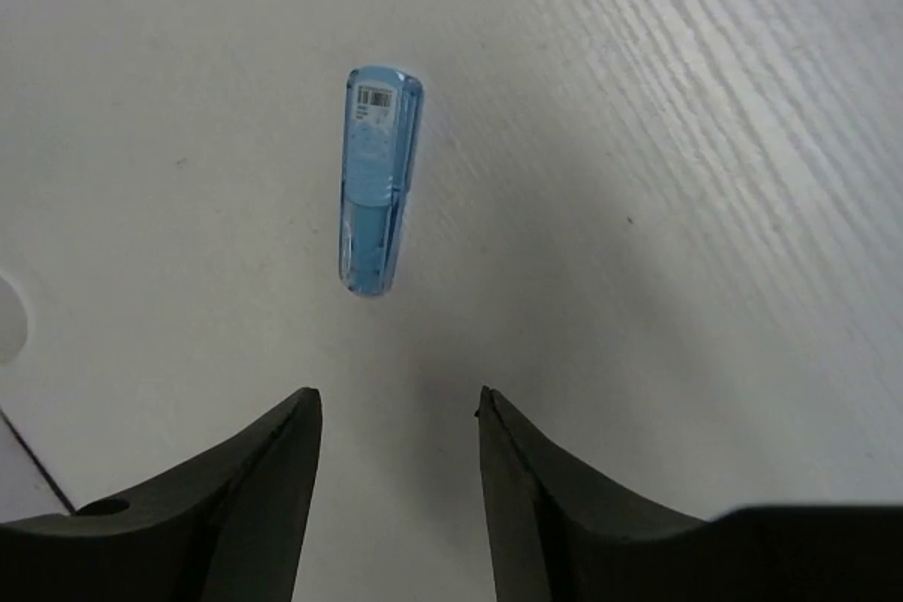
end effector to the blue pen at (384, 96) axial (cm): 11.4
